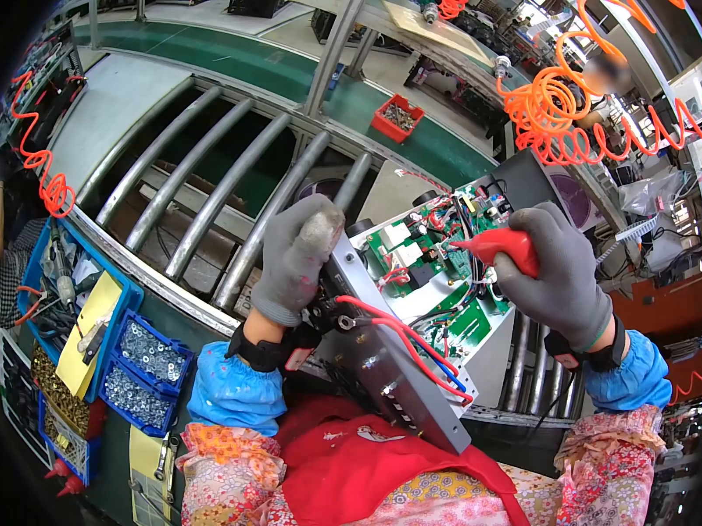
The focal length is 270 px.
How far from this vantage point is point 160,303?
0.459 meters

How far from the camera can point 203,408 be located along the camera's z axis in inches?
8.80

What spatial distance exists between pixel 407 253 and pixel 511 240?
0.471ft

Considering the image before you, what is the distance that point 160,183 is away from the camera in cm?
78.2

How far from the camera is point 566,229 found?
167 millimetres

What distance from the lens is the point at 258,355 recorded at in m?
0.250

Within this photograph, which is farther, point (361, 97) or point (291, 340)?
point (361, 97)

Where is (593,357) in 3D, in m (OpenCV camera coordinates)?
(0.250, 0.104, 0.184)

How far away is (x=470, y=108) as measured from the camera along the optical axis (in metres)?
1.060

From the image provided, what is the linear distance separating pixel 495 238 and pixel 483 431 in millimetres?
1860

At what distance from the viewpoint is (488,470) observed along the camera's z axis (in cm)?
19.0

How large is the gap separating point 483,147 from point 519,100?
0.754 meters

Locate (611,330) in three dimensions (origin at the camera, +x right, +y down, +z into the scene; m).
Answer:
(0.249, 0.069, 0.162)

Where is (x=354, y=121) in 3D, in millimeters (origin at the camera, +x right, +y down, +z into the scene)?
(2, -489, 844)

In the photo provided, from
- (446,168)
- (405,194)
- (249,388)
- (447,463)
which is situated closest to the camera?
(447,463)

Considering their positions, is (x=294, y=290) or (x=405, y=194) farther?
(x=405, y=194)

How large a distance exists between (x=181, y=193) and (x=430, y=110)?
103.2 centimetres

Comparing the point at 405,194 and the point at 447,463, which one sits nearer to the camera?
the point at 447,463

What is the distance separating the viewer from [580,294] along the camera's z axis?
16.3 centimetres

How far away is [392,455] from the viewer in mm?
205

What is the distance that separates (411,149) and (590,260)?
0.789 meters

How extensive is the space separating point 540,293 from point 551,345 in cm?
10.8

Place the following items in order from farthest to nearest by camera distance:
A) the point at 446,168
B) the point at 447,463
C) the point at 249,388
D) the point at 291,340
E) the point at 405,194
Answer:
the point at 446,168
the point at 405,194
the point at 291,340
the point at 249,388
the point at 447,463
